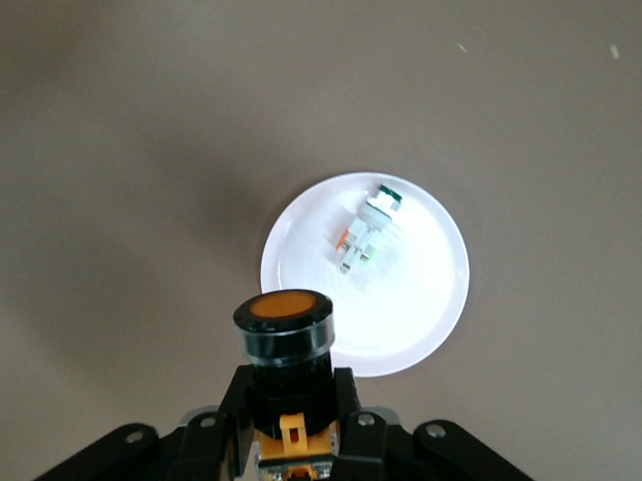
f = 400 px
1. How far does the camera sit from the orange switch at 285,345 in m?
around 0.125 meters
2. Distance of the surface at 424,78 from the lens in m?
around 0.346 meters
3. Please report the distance between the lens and the surface at 524,456. Answer in m.
around 0.386 meters
4. If I'm looking through this camera, how far away is the surface at 463,434 in m?
around 0.108 meters
5. Compute the depth of the surface at 8,123 in camera coordinates. Answer in m.
around 0.364 meters
6. Can you measure the orange switch at 285,345 to the surface at 518,356 in m?
around 0.327 meters
7. If I'm looking through this camera, how far away is the surface at 612,134 in m?
around 0.345 meters
